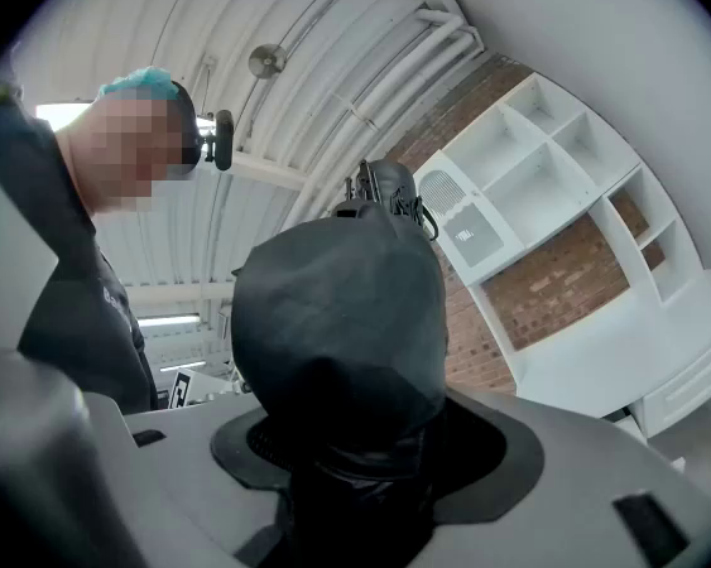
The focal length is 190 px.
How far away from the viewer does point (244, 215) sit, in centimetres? 186.2
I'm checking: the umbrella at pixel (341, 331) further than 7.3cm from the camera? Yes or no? No.
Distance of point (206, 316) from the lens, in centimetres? 302.8
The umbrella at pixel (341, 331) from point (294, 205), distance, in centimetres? 177.4
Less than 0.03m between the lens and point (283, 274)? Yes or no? No.
